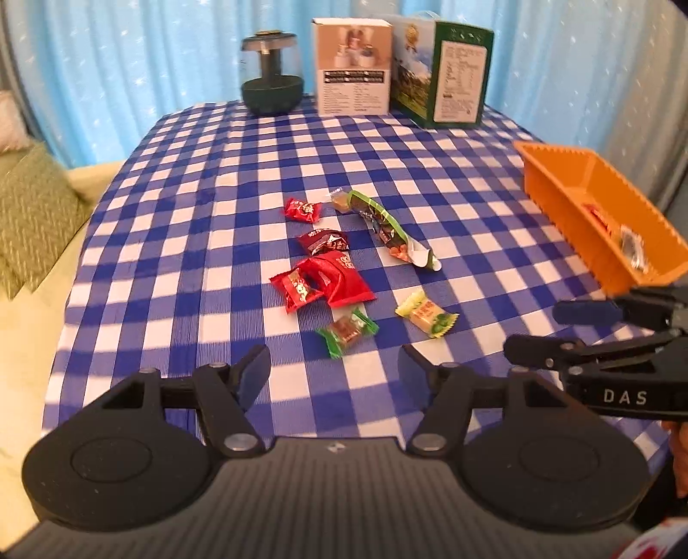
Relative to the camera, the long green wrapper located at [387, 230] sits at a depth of 29.8 centimeters.
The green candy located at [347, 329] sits 23.6 centimeters from the camera.
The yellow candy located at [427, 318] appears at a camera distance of 24.5 centimeters.
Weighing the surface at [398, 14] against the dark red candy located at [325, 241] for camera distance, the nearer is the dark red candy located at [325, 241].
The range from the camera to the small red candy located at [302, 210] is 33.3 centimeters.
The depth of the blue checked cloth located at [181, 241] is 31.8 centimeters.
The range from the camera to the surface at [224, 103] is 62.9 centimeters.
